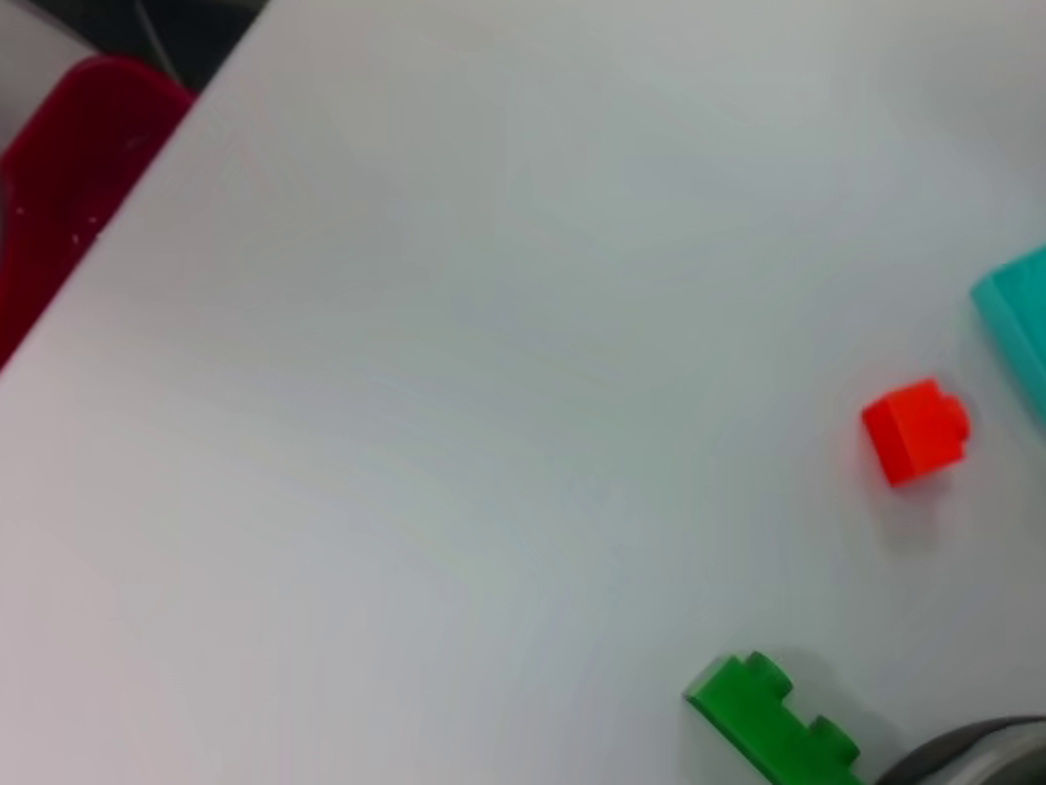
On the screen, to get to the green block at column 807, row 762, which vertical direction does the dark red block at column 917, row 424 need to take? down
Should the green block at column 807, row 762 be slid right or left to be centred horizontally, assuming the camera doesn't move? left
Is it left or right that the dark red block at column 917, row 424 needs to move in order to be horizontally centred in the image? left
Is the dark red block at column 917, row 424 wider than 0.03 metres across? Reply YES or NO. NO
